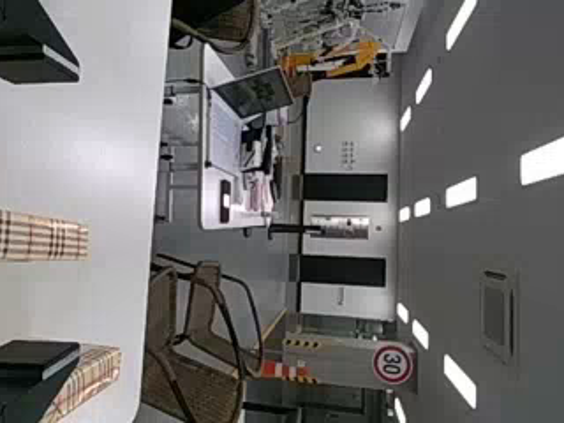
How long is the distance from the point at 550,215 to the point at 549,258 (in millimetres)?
326

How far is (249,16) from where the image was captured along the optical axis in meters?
1.600

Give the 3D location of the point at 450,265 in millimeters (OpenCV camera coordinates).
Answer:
(2373, 763, 5555)

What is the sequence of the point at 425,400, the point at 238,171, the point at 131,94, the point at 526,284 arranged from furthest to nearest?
the point at 425,400 → the point at 526,284 → the point at 238,171 → the point at 131,94

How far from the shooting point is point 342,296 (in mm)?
9682

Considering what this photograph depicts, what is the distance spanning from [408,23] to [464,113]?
344.1 cm

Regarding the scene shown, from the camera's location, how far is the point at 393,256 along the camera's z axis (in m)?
9.508

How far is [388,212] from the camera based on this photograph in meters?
9.517

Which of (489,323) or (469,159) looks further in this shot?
(469,159)

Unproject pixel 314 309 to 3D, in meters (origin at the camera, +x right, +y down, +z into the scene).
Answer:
(0.808, 2.480, 9.771)

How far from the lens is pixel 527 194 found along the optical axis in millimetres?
3418

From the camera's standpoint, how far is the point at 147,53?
608 millimetres

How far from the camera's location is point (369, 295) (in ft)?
31.458

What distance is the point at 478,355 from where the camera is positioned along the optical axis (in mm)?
4357

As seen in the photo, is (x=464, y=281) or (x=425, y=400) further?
(x=425, y=400)

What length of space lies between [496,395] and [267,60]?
481.9 cm

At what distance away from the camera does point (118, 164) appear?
540mm

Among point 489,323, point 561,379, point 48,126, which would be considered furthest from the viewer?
point 489,323

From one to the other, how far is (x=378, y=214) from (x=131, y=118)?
30.677 feet

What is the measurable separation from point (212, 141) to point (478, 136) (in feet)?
14.183

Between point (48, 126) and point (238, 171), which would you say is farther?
point (238, 171)

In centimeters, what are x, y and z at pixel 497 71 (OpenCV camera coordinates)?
(227.5, -148.5, 415.1)

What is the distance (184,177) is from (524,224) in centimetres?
293.1
